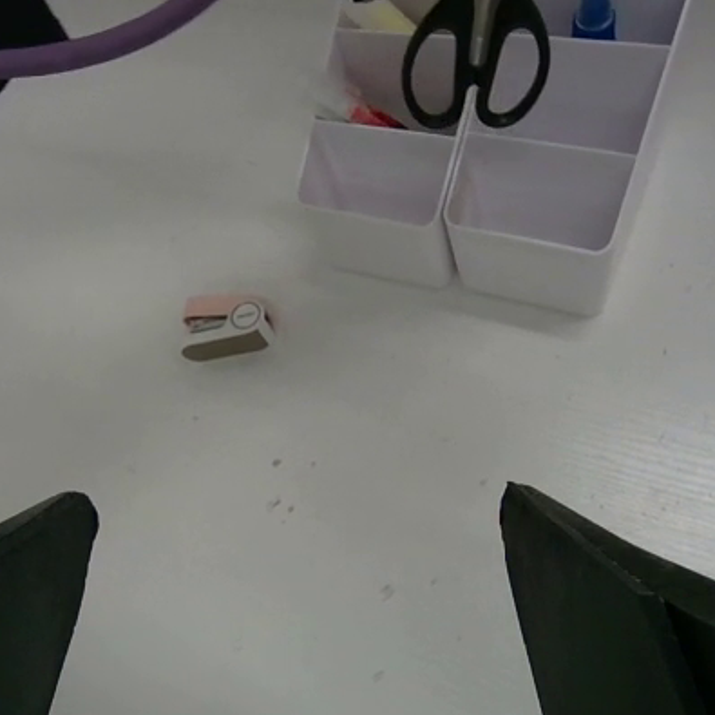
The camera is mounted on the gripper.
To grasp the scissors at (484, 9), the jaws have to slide right.
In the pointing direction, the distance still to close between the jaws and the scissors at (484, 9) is 0.23 metres.
